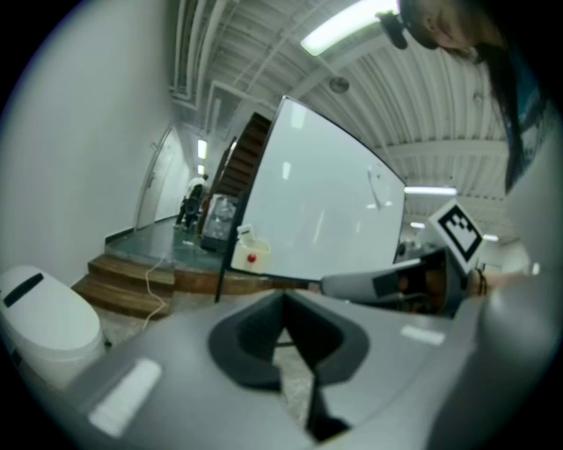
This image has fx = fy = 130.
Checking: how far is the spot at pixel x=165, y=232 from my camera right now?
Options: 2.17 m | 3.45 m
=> 2.17 m
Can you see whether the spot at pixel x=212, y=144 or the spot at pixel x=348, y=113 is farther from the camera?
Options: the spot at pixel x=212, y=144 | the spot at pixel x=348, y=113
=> the spot at pixel x=212, y=144
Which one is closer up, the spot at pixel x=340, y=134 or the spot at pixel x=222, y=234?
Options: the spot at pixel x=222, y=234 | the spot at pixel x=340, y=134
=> the spot at pixel x=340, y=134
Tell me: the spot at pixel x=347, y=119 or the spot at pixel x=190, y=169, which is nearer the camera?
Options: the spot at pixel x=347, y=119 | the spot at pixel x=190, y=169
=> the spot at pixel x=347, y=119
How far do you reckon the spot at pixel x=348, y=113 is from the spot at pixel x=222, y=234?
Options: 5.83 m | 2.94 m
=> 2.94 m
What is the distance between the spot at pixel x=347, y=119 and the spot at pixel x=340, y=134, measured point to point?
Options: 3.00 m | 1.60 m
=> 1.60 m
